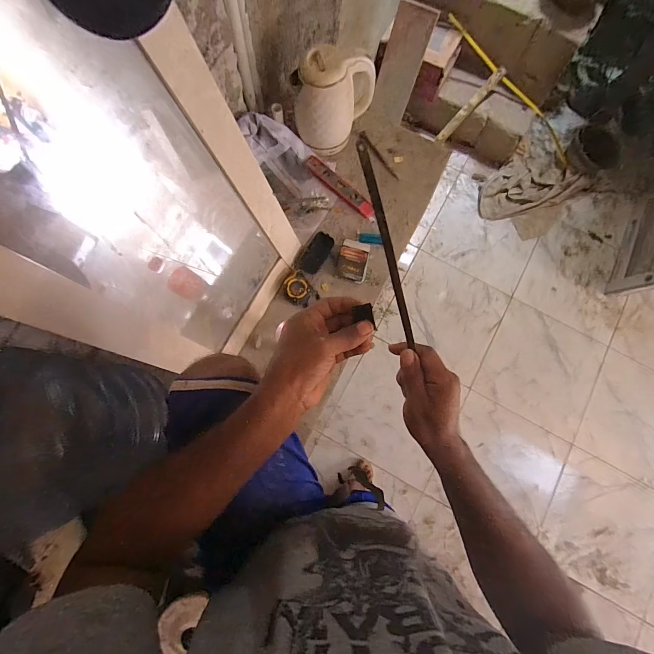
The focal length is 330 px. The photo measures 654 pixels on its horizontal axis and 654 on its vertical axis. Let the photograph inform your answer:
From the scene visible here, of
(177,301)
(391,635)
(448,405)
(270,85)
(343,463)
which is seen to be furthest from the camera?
(343,463)

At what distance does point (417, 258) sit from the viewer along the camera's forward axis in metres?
1.611

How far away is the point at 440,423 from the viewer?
1.189 feet

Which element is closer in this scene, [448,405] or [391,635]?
[391,635]

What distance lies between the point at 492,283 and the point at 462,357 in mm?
400

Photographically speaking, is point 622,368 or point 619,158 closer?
point 622,368

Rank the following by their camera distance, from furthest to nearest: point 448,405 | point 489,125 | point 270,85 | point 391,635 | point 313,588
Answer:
point 489,125, point 270,85, point 448,405, point 313,588, point 391,635

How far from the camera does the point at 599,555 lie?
1.373 meters

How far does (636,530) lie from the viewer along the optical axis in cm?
141.7

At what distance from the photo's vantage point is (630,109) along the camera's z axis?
67.09 inches

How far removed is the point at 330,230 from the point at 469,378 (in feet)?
3.362

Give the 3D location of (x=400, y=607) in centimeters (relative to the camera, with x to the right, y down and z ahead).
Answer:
(6.1, 23.2, 27.6)

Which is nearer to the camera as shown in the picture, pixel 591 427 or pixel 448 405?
pixel 448 405

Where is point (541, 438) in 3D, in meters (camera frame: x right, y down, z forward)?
(0.936, 0.486, 1.459)

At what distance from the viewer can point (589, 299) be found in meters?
1.565

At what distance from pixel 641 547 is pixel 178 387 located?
6.459 ft

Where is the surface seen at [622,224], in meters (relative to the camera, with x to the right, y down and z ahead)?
(1.430, -0.497, 1.615)

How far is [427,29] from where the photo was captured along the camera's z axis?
1330mm

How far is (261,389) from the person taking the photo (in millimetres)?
322

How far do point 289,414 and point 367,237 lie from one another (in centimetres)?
61.8

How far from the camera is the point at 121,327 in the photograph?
51.1cm

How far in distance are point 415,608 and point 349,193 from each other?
82.6 cm

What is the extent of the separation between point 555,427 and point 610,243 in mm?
927
